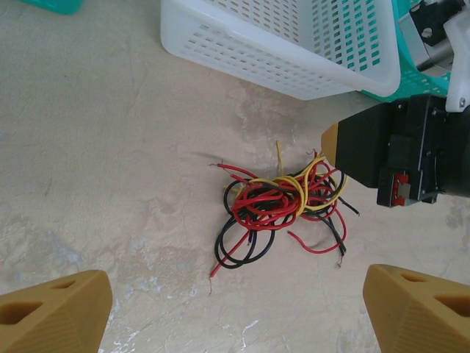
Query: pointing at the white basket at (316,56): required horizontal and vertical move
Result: 67 mm right / 56 mm up.
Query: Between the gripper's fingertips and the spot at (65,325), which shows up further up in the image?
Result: The gripper's fingertips.
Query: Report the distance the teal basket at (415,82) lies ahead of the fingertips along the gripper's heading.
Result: ~305 mm.
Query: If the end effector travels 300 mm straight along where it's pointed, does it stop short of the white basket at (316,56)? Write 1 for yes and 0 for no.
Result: 0
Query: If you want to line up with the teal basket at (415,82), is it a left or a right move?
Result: Right.
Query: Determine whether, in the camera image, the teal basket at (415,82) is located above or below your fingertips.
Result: Above.
